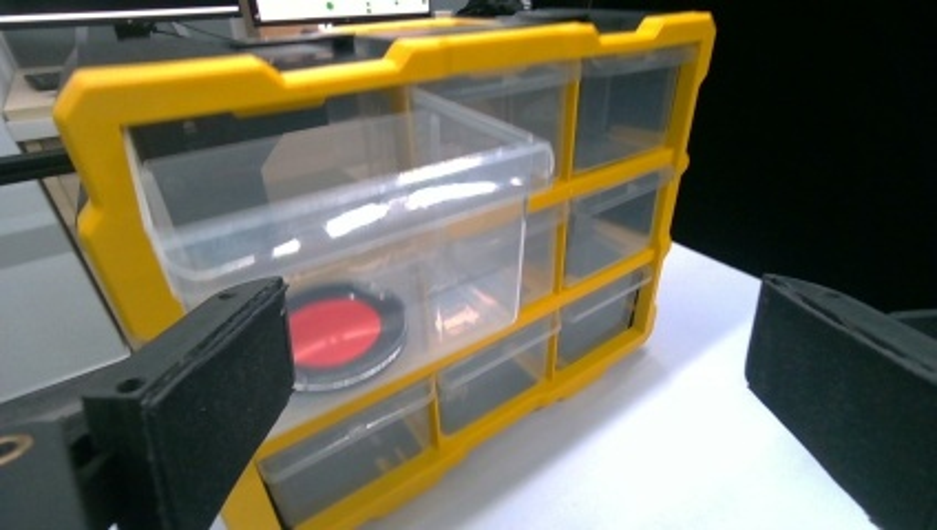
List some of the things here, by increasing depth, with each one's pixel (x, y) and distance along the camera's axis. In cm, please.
- yellow drawer organizer: [504, 195]; 15.1 cm
- clear plastic drawer: [533, 98]; 29.0 cm
- clear plastic drawer: [310, 475]; 31.1 cm
- clear plastic drawer: [624, 111]; 35.2 cm
- clear plastic drawer: [540, 248]; 35.2 cm
- clear plastic drawer: [487, 378]; 38.3 cm
- clear plastic drawer: [608, 226]; 39.0 cm
- clear plastic drawer: [604, 314]; 45.3 cm

